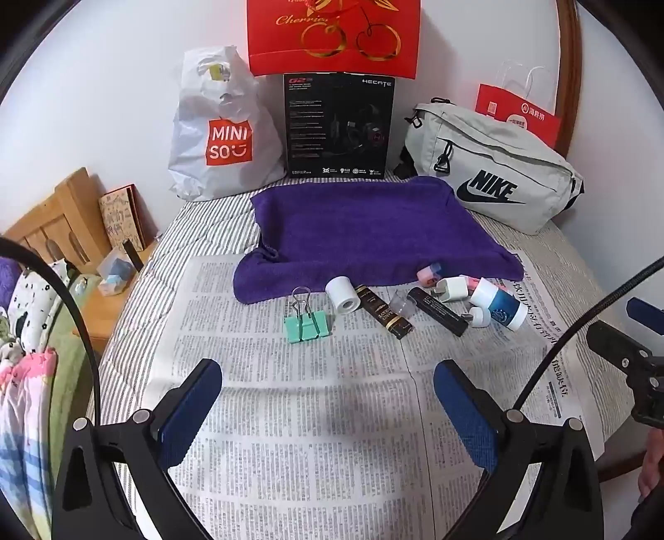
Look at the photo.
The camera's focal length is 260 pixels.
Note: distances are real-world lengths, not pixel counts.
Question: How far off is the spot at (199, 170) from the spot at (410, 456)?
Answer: They're about 52.7 cm apart.

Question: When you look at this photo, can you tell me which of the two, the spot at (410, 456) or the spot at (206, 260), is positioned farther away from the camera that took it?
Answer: The spot at (206, 260), by depth.

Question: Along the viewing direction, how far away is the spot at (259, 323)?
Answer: Close to 26.9 cm.

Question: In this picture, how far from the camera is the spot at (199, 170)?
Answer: Looks like 39.8 cm.

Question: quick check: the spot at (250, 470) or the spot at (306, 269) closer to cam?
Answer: The spot at (250, 470) is nearer the lens.

